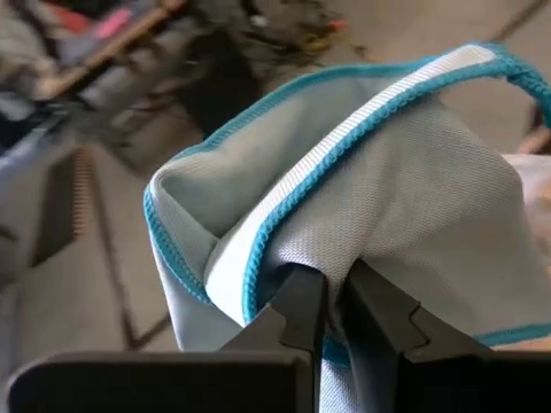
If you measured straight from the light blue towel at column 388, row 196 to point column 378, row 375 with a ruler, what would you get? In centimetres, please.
About 5.1 centimeters.
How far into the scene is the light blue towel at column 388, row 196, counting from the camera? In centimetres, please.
Its depth is about 10.2 centimeters.
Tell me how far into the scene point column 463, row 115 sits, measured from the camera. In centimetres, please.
181.2 centimeters, roughly.
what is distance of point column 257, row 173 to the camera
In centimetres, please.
It's 12.3 centimeters away.
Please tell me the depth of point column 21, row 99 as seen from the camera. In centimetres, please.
Maybe 414.9 centimeters.
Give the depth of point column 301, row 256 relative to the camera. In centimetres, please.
Somewhere near 9.4 centimeters.
